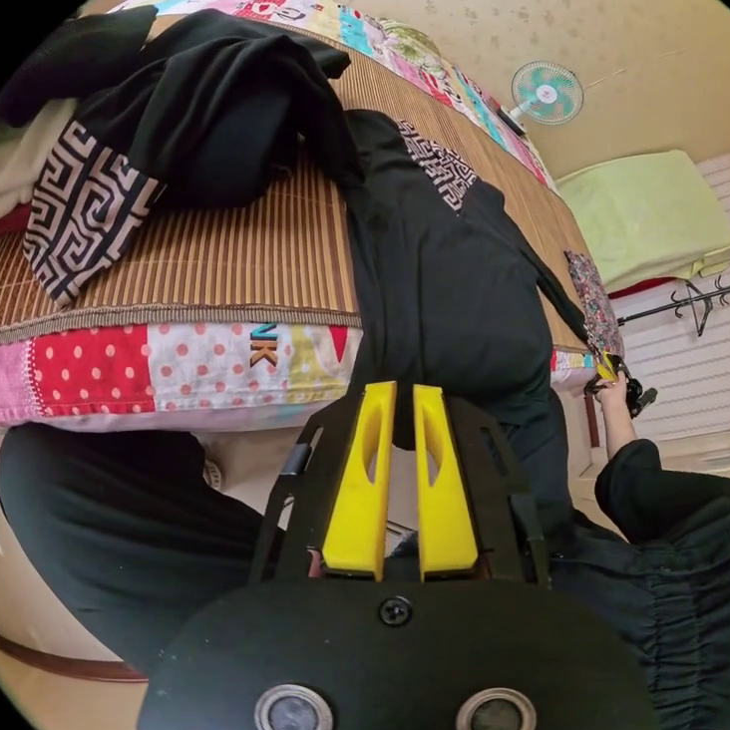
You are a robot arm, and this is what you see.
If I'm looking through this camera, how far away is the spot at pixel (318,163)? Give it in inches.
12 inches
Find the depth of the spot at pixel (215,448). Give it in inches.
30 inches
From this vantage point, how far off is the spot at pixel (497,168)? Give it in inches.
27 inches
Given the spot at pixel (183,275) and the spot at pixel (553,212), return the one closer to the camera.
the spot at pixel (183,275)
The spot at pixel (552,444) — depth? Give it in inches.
18 inches
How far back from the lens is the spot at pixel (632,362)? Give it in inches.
64 inches
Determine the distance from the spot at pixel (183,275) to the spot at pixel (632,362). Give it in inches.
107 inches
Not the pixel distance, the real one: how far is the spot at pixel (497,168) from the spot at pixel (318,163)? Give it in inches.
27 inches
